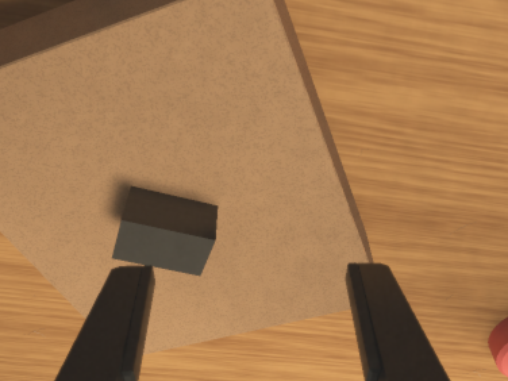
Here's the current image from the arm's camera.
How much left-right adjustment before the fingers are lined up with the block located at (166,231) (mm)? Answer: The left/right displacement of the block located at (166,231) relative to the tool tip is 37 millimetres left.
gripper pushed 50 millimetres where it points... still short of the box located at (158,120)? Return a boolean. Answer: True
What's the approach distance from the fingertips to the block located at (166,231) (mm)? Answer: The forward offset of the block located at (166,231) from the gripper's fingertips along the gripper's pointing direction is 97 millimetres.
Which side of the fingers is the box located at (158,120) on, and how far over (mm)? Answer: Relative to the jaws, the side-to-side position of the box located at (158,120) is 39 millimetres left.
Looking down the gripper's axis, how far ahead of the tips is the surface at (296,327) (mm)? Answer: The along-axis distance from the fingertips to the surface at (296,327) works out to 174 millimetres.
